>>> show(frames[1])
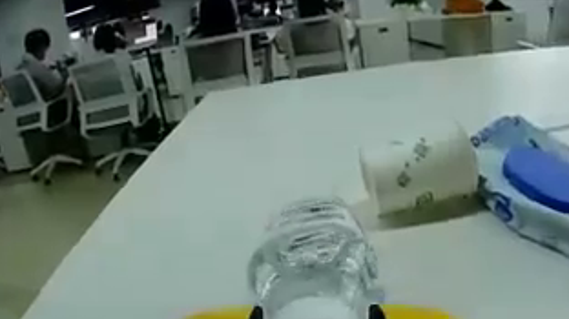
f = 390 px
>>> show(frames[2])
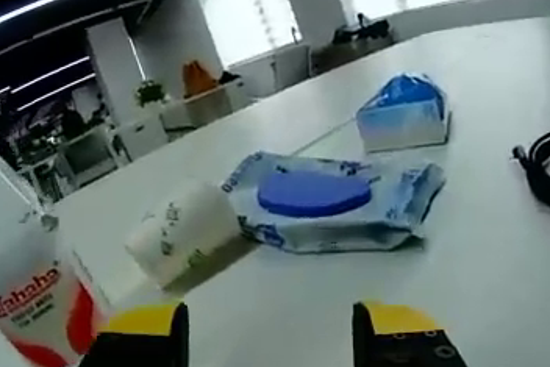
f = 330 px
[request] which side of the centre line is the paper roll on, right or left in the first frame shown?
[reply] right
